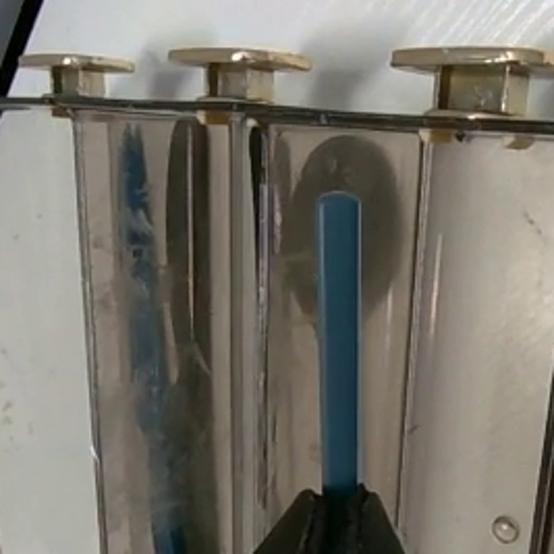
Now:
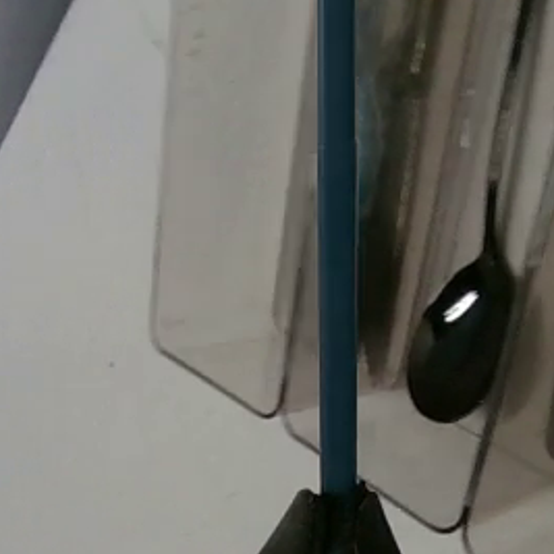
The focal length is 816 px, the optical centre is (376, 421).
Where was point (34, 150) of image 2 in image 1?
out of view
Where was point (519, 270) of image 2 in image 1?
out of view
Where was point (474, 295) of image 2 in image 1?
out of view
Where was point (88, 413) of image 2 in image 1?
out of view
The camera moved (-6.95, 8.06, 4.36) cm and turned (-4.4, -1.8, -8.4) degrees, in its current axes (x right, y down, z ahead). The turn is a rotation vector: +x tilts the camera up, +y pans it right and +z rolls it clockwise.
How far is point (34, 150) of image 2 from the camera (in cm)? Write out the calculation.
Match in image 1: out of view, so can't triangulate
Estimated depth ≈ 47.9 cm
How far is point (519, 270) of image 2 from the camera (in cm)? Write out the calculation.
Match in image 1: out of view, so can't triangulate
Estimated depth ≈ 26.2 cm
